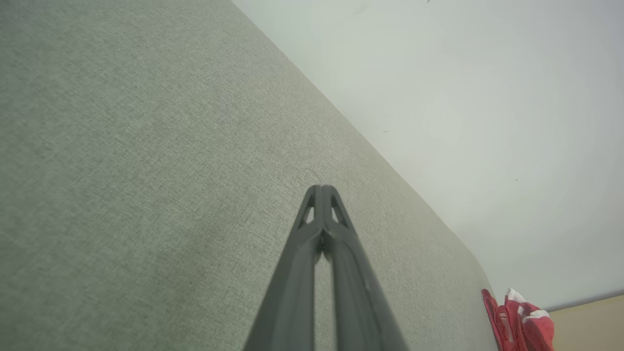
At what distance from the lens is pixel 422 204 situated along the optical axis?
49.0 centimetres

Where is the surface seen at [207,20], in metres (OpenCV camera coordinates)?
(-0.124, -0.193, 0.272)

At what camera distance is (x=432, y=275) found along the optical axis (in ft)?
1.116

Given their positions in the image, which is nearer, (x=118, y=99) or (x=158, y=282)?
(x=158, y=282)

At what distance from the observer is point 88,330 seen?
9.6cm

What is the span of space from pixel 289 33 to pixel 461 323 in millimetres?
638

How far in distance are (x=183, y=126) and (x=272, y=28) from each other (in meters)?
0.471

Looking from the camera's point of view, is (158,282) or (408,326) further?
(408,326)

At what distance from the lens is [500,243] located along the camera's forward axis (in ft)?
2.826

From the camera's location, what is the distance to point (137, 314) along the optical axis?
0.110 metres

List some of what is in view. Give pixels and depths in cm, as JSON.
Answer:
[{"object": "garment", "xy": [518, 327], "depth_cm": 41.7}]

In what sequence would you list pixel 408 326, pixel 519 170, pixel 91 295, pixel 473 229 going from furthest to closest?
1. pixel 473 229
2. pixel 519 170
3. pixel 408 326
4. pixel 91 295

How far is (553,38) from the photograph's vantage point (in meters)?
0.460

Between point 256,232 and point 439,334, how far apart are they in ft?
0.885

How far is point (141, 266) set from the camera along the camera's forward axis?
0.122 m

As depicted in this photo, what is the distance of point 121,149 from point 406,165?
0.694 m

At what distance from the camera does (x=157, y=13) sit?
8.58 inches

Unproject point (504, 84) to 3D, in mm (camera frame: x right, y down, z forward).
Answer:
(446, -236, 538)
